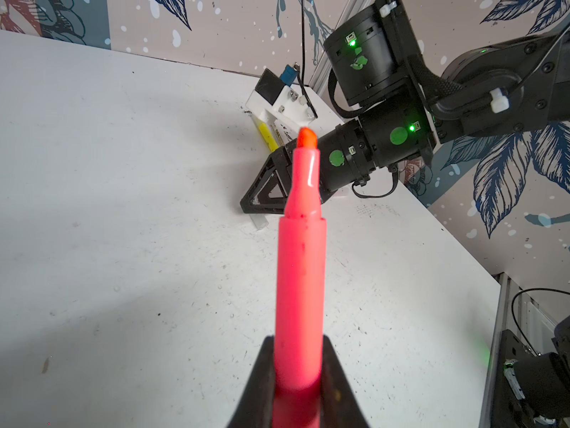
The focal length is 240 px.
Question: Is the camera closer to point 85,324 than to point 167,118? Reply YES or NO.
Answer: YES

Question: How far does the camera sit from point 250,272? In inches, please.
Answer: Around 10.7 in

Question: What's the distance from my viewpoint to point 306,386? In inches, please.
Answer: Around 2.5 in

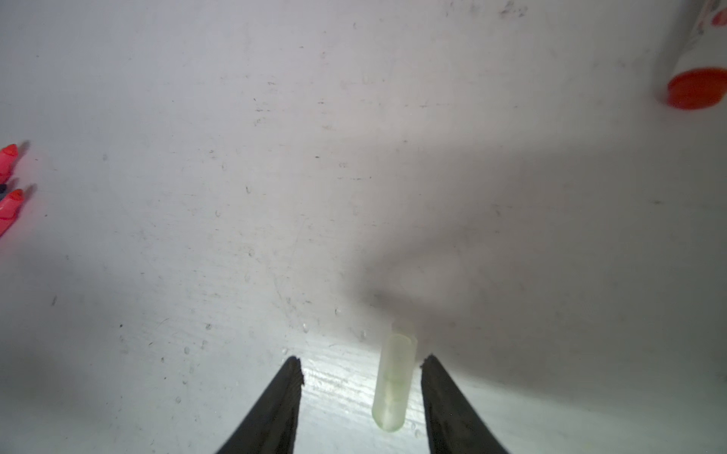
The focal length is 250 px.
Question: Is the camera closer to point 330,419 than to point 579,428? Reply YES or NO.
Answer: NO

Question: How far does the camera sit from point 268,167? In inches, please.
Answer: Around 5.6 in

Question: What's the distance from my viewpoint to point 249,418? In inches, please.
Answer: Around 2.6 in

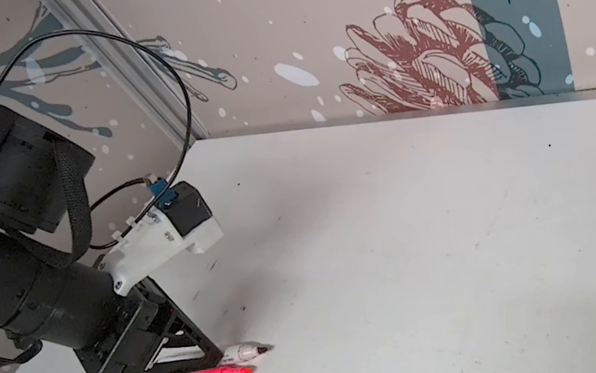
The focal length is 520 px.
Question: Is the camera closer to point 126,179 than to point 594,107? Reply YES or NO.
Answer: NO

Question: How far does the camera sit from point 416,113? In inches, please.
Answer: Around 25.8 in

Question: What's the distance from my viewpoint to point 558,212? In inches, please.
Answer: Around 15.3 in

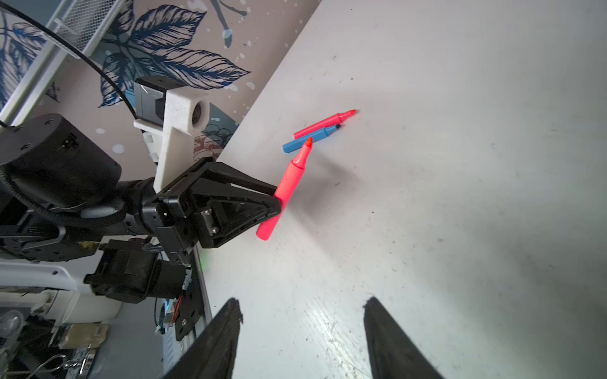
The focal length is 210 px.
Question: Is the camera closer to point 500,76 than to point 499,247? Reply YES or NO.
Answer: NO

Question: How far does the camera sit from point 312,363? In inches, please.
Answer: Around 8.7 in

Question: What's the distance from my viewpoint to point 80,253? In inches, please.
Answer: Around 8.9 in

